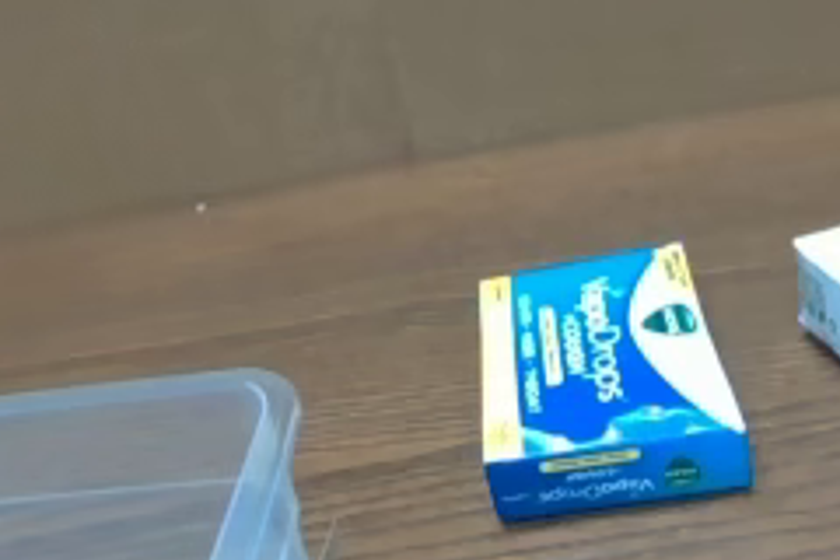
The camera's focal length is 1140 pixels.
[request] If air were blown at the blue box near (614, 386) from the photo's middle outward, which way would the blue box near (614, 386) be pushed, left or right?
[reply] right
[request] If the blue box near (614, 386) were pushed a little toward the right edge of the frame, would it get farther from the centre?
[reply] yes
